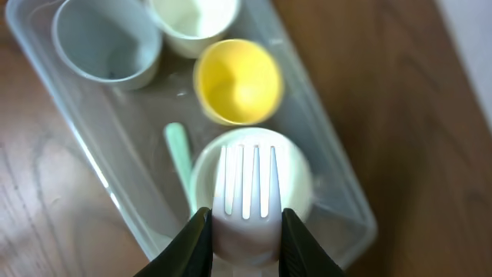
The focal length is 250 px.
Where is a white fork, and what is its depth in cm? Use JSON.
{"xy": [247, 214], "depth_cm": 8.5}
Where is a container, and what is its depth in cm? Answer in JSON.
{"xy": [117, 118], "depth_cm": 28.1}
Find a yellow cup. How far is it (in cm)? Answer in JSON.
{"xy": [238, 76], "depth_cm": 25.8}
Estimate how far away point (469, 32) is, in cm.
37.0
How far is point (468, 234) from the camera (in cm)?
38.6
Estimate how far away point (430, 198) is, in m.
0.372
